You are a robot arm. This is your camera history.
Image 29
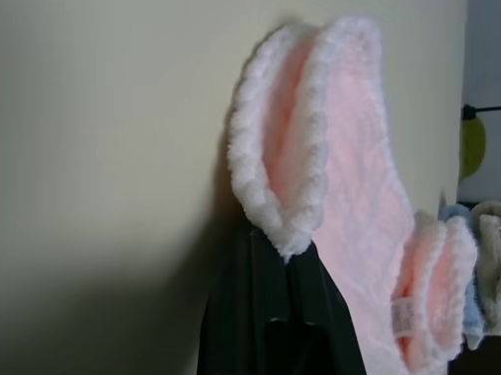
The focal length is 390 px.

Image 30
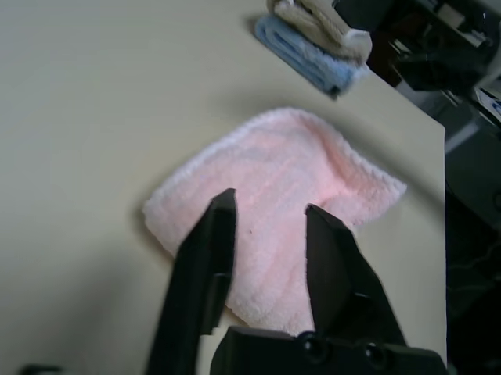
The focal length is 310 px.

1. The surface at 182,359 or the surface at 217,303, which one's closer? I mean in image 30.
The surface at 182,359.
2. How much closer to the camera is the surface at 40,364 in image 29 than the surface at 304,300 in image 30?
14.3 centimetres.
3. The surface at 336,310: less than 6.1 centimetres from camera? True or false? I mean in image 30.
False.
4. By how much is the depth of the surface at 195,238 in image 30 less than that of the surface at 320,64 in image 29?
4.1 centimetres.
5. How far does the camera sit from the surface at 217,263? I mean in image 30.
8.5 centimetres.
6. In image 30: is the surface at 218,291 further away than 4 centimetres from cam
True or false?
True.
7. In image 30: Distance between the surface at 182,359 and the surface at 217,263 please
2.9 centimetres.
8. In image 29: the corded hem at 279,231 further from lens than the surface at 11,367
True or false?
True.
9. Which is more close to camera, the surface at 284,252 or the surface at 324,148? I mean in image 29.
The surface at 284,252.
